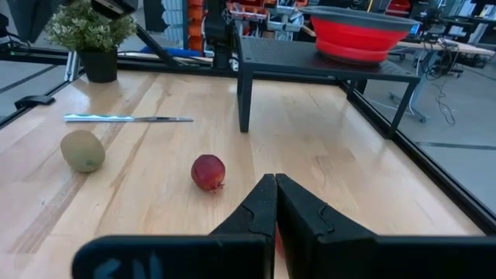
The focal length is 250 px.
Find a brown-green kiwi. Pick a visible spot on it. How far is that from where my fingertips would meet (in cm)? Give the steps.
Where the fingertips would meet: at (273, 183), depth ~ 10.9 cm
Brown-green kiwi: at (81, 147), depth ~ 33.1 cm
Ahead = object depth - fingertip depth = 33.1 - 10.9 = 22.2 cm
Right of the fingertips ~ -23.4 cm
Down from the fingertips ~ -0.9 cm
Total distance = sqrt(ahead**2 + right**2 + down**2) = sqrt(22.2**2 + (-23.4)**2 + (-0.9)**2) = 32.3 cm
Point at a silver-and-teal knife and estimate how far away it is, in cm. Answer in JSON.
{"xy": [71, 117], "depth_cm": 45.3}
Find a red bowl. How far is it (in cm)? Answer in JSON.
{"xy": [359, 34], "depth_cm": 41.8}
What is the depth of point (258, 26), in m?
2.154
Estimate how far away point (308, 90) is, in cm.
72.5
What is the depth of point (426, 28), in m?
2.621
